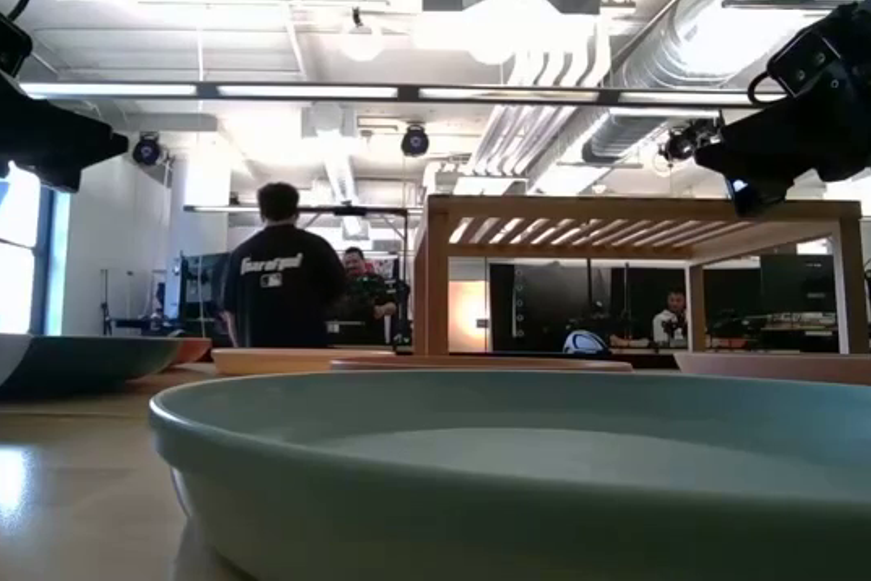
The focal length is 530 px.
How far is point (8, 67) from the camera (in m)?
0.392
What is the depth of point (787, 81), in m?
0.410
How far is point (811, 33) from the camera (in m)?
0.379
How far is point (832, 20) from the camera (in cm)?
37.4
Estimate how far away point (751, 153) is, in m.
0.387
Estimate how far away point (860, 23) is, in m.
0.356
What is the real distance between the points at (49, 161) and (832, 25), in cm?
56.9
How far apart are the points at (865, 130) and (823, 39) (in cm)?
9.2
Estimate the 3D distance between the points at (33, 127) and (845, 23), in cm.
55.3
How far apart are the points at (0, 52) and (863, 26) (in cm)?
59.7
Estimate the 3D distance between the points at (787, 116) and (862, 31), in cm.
8.0
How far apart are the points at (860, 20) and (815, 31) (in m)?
0.026
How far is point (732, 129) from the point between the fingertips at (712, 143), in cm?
1.6
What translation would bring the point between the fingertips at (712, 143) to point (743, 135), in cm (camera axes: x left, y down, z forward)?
-1.0, -0.1, -1.7
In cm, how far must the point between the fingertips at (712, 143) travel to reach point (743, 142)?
2.0
